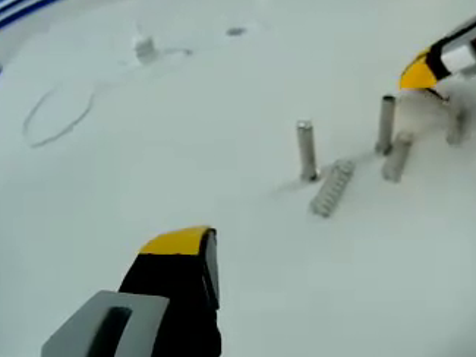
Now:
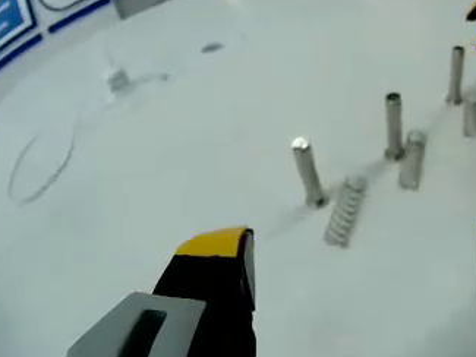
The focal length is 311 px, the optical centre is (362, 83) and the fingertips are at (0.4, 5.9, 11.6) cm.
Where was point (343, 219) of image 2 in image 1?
[329, 195]
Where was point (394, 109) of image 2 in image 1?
[389, 109]
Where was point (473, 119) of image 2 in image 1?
[457, 129]
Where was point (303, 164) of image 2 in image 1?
[304, 142]
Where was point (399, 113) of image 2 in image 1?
[392, 114]
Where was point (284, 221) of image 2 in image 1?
[277, 190]
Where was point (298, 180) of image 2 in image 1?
[296, 156]
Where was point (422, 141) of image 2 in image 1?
[410, 141]
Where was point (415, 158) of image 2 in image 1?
[400, 155]
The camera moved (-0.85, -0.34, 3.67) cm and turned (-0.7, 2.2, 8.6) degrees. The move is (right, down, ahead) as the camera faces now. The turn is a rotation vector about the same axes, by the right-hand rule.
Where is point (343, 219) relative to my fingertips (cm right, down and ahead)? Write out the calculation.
Match in image 1: (329, 195)
Lens distortion: too large to triangulate
Depth: about 19.6 cm
Right of the camera: about -1.3 cm
Down from the camera: about 9.1 cm
From the fingertips = (right, down, depth) - fingertips = (-1.3, 9.1, 19.6) - (0.4, 5.9, 11.6) = (-1.7, 3.2, 8.0) cm
Would the fingertips close on that exact spot? no
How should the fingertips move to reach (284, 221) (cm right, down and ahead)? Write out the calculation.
Match in image 1: (277, 190)
Lens distortion: too large to triangulate
Depth: about 20.0 cm
Right of the camera: about -5.5 cm
Down from the camera: about 9.8 cm
From the fingertips = (right, down, depth) - fingertips = (-5.5, 9.8, 20.0) - (0.4, 5.9, 11.6) = (-5.9, 3.9, 8.4) cm
Would the fingertips close on that exact spot? no
